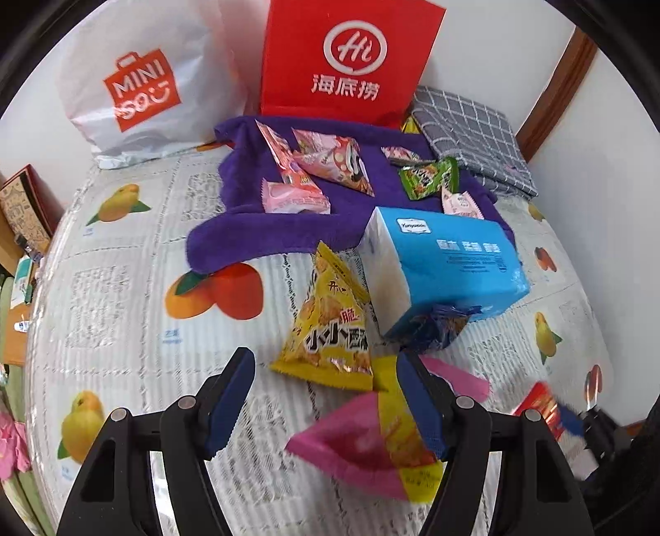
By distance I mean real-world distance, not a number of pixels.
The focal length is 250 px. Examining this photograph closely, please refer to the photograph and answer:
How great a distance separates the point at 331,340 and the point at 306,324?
2.3cm

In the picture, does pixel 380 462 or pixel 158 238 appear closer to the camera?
pixel 380 462

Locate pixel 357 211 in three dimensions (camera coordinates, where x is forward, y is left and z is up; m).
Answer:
(0.257, -0.033, 0.079)

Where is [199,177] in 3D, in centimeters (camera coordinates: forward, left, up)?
(24.8, 14.6, 12.8)

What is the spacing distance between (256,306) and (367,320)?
0.089m

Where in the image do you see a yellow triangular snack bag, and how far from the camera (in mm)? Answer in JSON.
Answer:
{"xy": [330, 334], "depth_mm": 144}

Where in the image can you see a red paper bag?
(347, 58)

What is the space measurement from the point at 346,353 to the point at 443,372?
6.8 cm

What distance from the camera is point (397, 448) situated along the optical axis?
11.0cm

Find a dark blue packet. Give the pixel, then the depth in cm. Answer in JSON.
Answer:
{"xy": [437, 328], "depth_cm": 16.0}

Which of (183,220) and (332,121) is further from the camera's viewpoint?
(332,121)

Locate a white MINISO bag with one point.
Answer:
(144, 78)

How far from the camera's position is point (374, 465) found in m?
0.120

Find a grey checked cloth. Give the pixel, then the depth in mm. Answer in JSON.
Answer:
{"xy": [470, 132], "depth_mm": 374}

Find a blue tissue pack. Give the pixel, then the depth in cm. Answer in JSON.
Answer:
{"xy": [446, 264], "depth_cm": 16.9}

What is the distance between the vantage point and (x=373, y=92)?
278 millimetres

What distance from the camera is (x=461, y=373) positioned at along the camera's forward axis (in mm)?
150

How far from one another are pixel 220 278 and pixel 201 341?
0.055m

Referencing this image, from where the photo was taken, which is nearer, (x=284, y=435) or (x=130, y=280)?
(x=284, y=435)

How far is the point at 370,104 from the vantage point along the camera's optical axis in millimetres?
297

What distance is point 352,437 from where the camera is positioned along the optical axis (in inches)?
4.68

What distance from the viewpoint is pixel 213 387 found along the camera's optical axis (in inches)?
3.15

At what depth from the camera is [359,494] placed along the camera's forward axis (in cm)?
13.0
